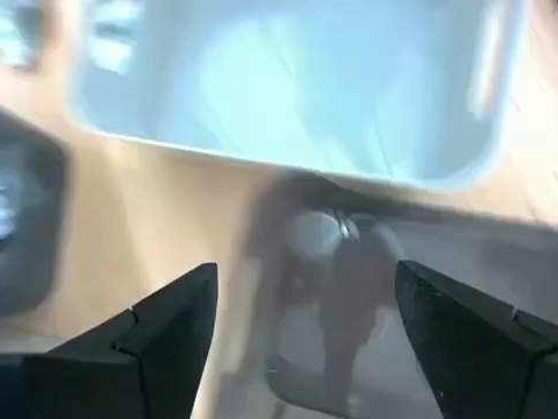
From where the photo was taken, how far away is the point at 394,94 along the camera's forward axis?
0.236 m

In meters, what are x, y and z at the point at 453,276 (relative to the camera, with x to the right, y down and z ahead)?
(0.101, 0.039, 0.220)

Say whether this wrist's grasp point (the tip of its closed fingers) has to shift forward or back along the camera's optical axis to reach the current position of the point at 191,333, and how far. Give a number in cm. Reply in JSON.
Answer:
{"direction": "back", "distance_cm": 2.9}

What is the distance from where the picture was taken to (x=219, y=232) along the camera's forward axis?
246 millimetres

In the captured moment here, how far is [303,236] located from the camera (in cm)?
23.6

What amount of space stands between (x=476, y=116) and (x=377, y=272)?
0.332ft

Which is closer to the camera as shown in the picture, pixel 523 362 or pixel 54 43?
pixel 523 362

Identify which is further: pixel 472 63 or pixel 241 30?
pixel 241 30

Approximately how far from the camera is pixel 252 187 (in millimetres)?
245

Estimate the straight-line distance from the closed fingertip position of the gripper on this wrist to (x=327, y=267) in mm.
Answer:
126

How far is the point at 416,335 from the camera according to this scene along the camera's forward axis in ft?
0.310

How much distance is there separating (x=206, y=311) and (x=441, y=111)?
0.656 ft

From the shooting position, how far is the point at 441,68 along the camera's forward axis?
233 mm

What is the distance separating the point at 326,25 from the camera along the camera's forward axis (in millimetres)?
247

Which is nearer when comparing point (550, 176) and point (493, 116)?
point (493, 116)

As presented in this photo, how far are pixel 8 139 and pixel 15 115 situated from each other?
0.023 meters

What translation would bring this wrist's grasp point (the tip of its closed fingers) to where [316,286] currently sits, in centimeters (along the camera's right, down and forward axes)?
(1.5, 2.8, 12.3)

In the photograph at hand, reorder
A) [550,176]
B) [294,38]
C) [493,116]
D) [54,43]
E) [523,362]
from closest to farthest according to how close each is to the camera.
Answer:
[523,362], [493,116], [550,176], [294,38], [54,43]

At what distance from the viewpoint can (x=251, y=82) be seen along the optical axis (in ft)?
0.823

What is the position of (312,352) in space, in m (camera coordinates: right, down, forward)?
(0.020, 0.086, 0.229)

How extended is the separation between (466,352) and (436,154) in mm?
175

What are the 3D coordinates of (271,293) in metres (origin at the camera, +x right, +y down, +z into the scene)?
(-0.005, 0.053, 0.236)

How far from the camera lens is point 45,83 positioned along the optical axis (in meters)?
0.275

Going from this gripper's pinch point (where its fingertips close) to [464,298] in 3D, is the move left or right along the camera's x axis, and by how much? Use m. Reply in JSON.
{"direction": "right", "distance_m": 0.031}

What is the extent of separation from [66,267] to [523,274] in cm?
28.9

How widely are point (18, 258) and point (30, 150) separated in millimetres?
78

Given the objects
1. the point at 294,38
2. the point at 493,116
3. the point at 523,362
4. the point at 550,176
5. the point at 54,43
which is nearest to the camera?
the point at 523,362
